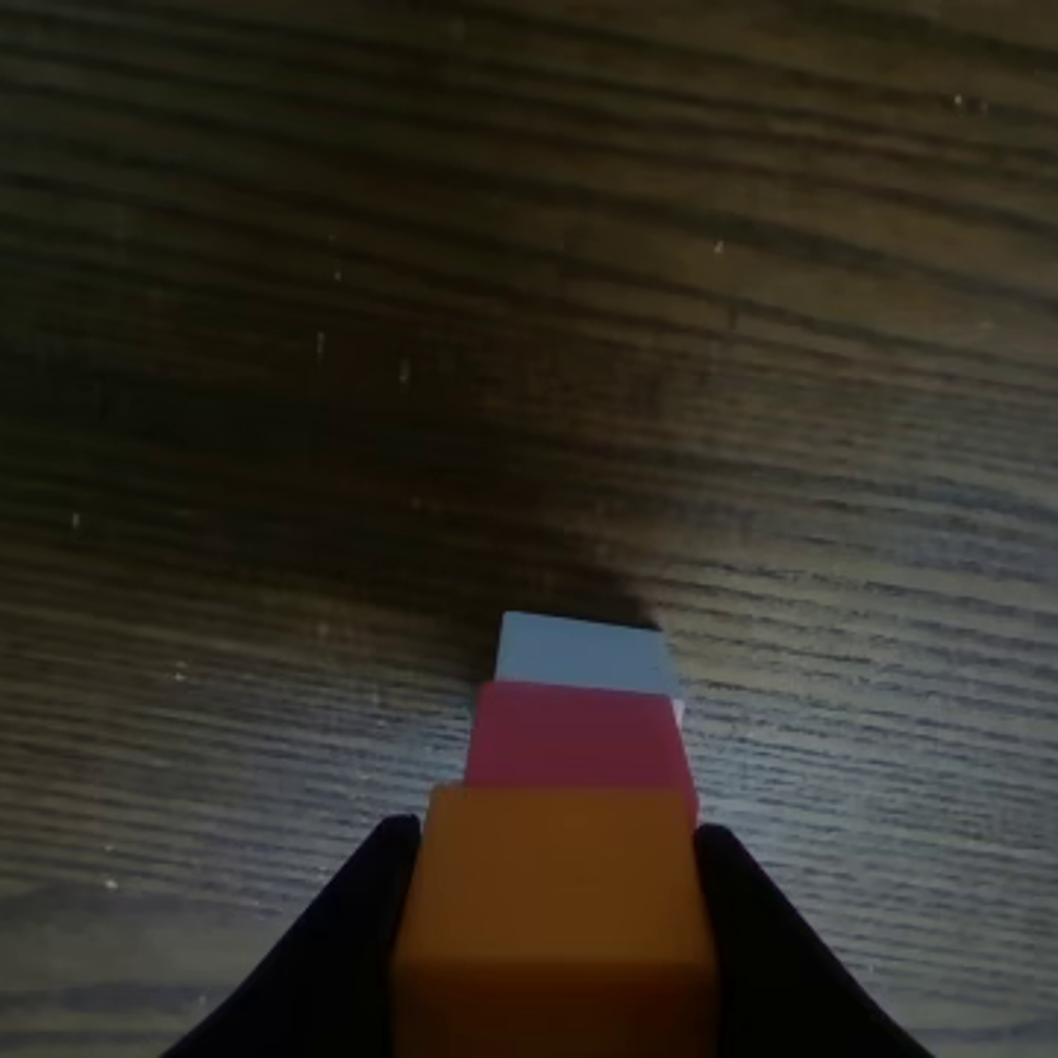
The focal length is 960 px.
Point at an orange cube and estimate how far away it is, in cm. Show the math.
Location: (553, 944)
Opposite edges: (404, 921), (706, 921)
Apparent size = 706 - 404 = 302 px
Real size: about 2.5 cm
Distance = focal length * real size / apparent size = 960 * 2.5 / 302 = 7.9 cm
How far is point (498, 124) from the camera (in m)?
0.14
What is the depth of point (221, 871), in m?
0.16
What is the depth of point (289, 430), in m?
0.14
